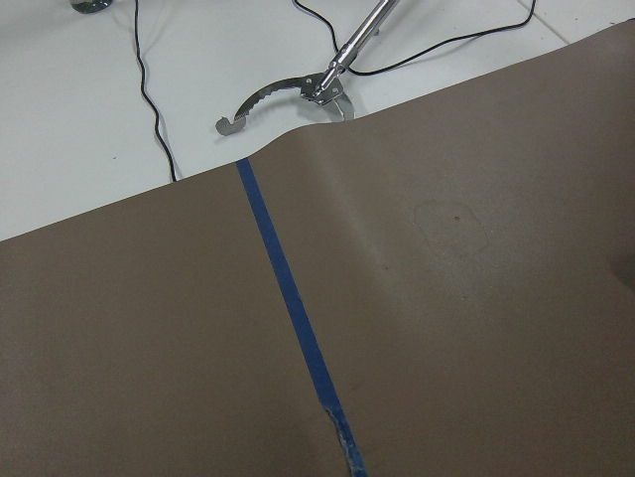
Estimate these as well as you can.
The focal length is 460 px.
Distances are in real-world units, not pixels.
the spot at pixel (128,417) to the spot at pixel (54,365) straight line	6.5 cm
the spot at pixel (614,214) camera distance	29.4 cm
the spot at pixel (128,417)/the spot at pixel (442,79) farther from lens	the spot at pixel (442,79)
